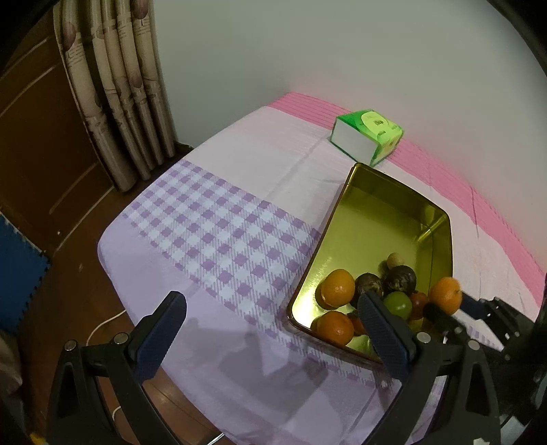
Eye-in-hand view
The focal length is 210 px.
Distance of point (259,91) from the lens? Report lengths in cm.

around 56.4 centimeters

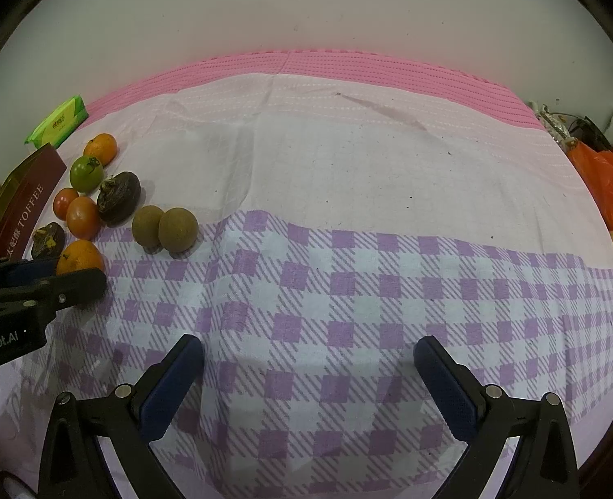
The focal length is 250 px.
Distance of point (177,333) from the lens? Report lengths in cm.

around 11.2 centimeters

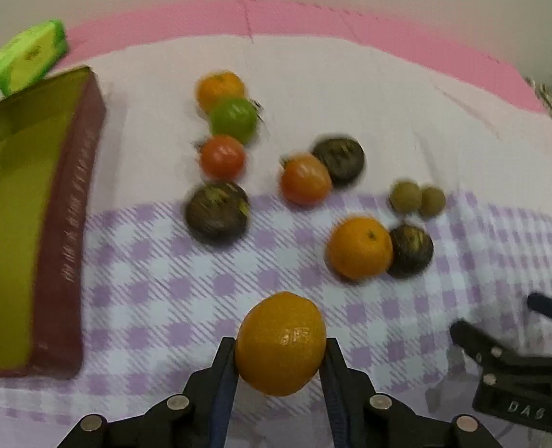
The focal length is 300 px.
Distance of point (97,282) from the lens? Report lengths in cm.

around 15.7 centimeters

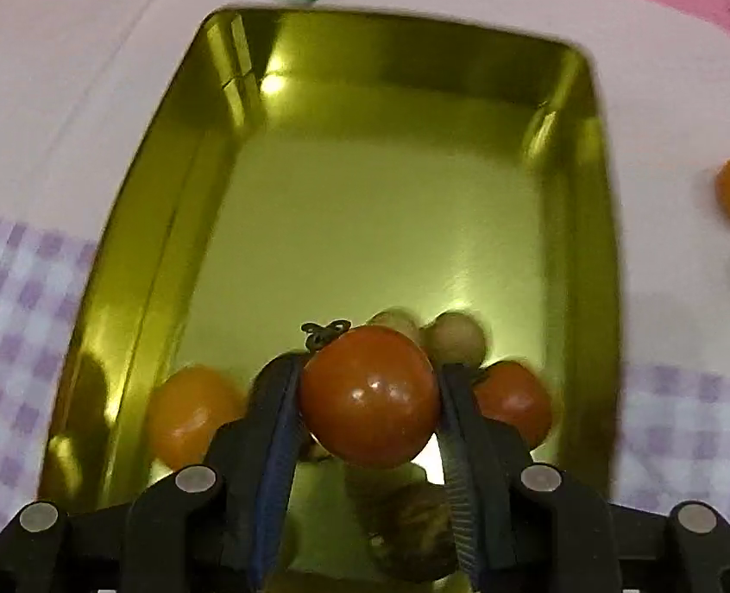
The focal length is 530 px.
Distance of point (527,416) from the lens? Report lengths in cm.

around 17.2 centimeters

